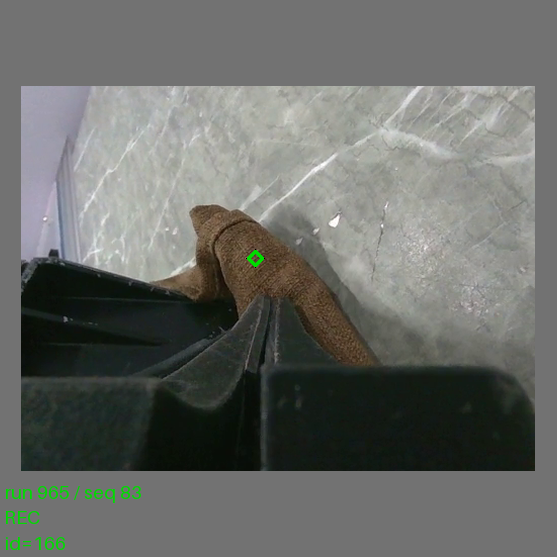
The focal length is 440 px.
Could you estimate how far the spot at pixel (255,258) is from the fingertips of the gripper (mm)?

19 mm

